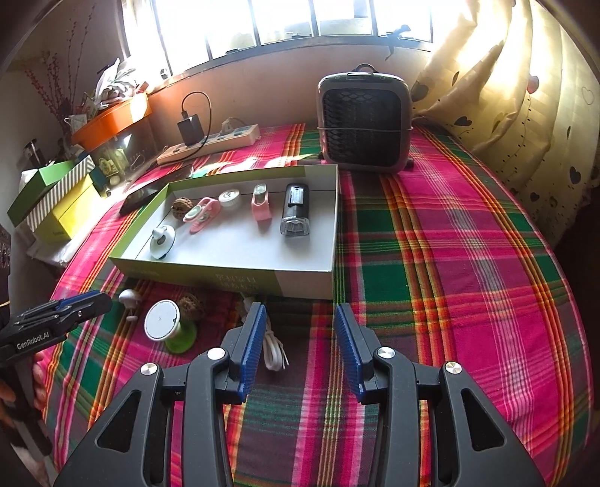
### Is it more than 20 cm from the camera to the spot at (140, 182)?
Yes

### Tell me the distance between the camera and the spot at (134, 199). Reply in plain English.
That's 34.6 cm.

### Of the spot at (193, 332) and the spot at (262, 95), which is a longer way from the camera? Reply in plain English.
The spot at (262, 95) is further away.

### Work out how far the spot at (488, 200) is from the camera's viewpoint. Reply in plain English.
I'd say 22.2 cm.

